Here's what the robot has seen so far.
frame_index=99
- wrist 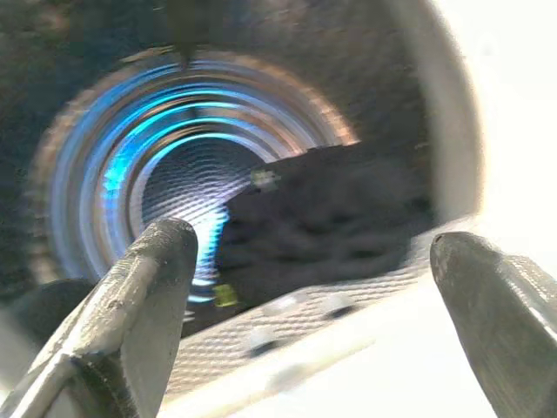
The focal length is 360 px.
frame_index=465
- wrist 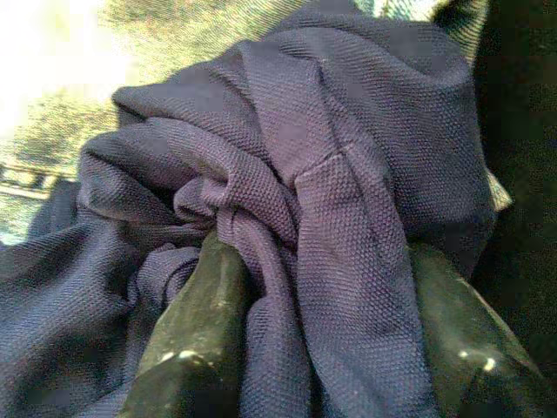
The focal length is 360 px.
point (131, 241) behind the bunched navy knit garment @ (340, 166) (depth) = 28 millimeters
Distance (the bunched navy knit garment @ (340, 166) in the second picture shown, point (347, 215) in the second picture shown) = 9 millimeters
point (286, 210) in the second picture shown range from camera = 73 millimeters
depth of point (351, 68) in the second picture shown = 81 millimeters
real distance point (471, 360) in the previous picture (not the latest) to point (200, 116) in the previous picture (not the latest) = 717 millimeters
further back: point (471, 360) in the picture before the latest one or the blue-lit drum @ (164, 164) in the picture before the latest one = the blue-lit drum @ (164, 164) in the picture before the latest one
